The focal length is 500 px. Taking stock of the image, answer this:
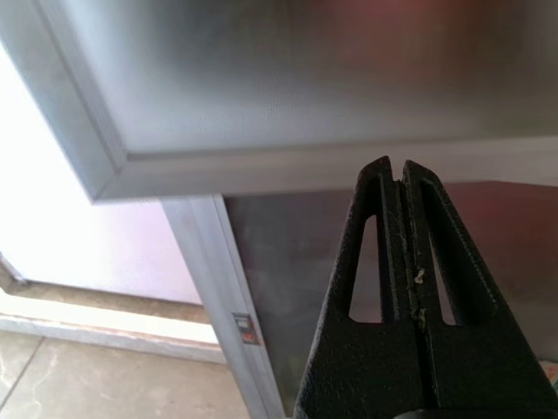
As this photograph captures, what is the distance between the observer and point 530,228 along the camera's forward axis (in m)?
0.426

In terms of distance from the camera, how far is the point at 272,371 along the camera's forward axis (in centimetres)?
81.0

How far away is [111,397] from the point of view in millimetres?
1243

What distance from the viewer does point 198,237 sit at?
572mm

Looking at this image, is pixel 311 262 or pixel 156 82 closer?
pixel 156 82

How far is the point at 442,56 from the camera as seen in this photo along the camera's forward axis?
1.082 feet

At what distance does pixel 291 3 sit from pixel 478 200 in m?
0.230

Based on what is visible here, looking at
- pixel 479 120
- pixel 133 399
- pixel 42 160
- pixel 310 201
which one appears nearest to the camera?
pixel 479 120

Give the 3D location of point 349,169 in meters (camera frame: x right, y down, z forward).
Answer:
(0.059, -0.034, 0.409)

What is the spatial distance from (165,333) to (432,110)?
102.0 centimetres

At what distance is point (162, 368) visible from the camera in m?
1.274

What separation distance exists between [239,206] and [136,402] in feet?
2.922

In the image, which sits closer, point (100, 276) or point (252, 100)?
point (252, 100)

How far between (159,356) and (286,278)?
822 mm

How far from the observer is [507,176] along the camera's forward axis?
0.365m

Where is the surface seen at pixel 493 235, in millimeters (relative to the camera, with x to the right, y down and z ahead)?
(201, 25, 443)

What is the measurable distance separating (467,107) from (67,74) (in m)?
0.312

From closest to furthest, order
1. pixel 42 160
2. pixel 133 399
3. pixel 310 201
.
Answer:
pixel 310 201
pixel 42 160
pixel 133 399

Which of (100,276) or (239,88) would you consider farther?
(100,276)

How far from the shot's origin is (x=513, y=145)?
0.360 meters

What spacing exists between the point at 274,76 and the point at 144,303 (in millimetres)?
937

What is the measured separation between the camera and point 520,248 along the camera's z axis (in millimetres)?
448

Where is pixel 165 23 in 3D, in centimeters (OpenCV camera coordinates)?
(-8.2, -13.5, 37.0)
